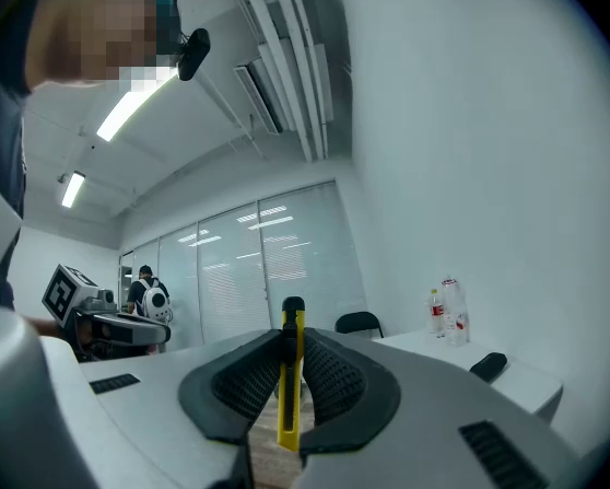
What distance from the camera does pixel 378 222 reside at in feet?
5.306

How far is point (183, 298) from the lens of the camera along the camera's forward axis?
215.1 centimetres

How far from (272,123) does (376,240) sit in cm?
178.5

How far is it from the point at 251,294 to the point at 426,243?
6.169 feet

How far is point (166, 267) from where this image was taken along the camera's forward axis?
7.718 feet

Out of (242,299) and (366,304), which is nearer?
(366,304)

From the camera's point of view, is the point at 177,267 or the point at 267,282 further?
the point at 177,267

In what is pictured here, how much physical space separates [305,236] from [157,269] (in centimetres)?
279.8

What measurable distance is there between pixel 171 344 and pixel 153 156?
319.2 centimetres

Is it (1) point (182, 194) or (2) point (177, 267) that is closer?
(2) point (177, 267)

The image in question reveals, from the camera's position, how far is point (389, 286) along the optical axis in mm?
1570

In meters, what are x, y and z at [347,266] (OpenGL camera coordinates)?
(0.475, -0.245, -1.827)

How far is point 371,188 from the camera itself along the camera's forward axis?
161.6 centimetres

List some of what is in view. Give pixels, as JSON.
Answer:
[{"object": "slim yellow plastic utility knife", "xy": [290, 392]}]

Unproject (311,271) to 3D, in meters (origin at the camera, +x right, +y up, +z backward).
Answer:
(0.071, -0.316, -1.892)

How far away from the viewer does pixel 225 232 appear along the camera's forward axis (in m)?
2.242

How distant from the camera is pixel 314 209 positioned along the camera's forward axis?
2.061 m

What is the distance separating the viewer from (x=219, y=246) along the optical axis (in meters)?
2.211
